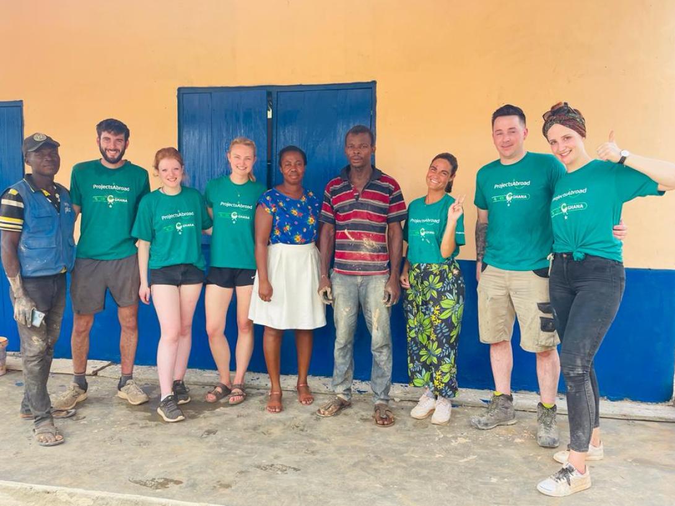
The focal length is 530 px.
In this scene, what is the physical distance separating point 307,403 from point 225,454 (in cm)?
89

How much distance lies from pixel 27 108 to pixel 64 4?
3.24 ft

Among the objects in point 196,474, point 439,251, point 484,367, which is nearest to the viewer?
point 196,474

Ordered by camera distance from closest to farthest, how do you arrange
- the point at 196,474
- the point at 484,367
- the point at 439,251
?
1. the point at 196,474
2. the point at 439,251
3. the point at 484,367

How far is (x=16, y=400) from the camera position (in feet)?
12.9

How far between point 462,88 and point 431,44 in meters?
0.41

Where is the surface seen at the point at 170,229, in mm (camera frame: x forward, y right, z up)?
(3678, -1161, 166)

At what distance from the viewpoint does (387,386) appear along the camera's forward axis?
146 inches

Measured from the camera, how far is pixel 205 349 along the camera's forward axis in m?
4.61

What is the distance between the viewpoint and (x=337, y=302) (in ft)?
12.0

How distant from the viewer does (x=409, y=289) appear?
3658 millimetres

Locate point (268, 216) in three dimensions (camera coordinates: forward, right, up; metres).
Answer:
(3.64, -0.48, 0.25)

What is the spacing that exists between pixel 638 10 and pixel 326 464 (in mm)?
3770

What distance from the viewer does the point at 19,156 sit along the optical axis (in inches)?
194

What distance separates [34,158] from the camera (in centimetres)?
330

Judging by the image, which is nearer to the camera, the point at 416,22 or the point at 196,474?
the point at 196,474

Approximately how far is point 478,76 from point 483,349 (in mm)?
2092

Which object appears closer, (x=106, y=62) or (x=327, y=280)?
(x=327, y=280)

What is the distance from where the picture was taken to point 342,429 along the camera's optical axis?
11.4 ft

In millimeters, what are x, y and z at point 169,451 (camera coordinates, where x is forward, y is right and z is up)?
(3146, -997, -1181)

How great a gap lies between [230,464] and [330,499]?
663 mm

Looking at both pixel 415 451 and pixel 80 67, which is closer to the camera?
pixel 415 451

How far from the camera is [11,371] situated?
4566 millimetres
